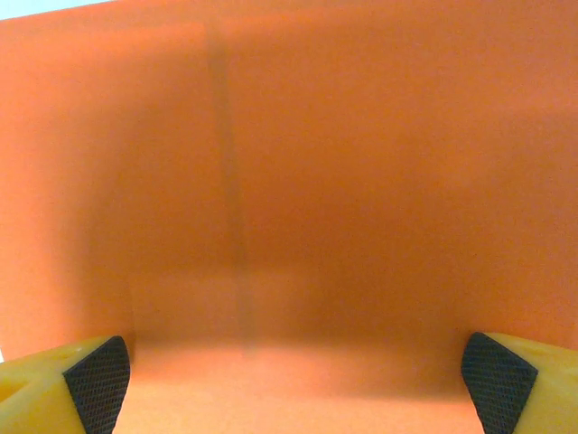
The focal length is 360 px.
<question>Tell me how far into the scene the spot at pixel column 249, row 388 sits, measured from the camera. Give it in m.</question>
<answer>About 0.099 m.</answer>
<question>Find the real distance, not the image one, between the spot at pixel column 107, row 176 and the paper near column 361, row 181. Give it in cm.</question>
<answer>Somewhere around 6.3 cm.</answer>
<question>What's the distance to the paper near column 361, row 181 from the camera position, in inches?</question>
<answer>The camera is 3.3 in from the paper near column 361, row 181.</answer>
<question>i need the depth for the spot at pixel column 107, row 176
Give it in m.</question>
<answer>Roughly 0.089 m from the viewpoint.</answer>
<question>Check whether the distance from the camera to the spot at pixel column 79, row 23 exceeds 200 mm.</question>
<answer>No</answer>
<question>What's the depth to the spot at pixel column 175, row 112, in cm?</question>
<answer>8.4 cm, roughly.</answer>
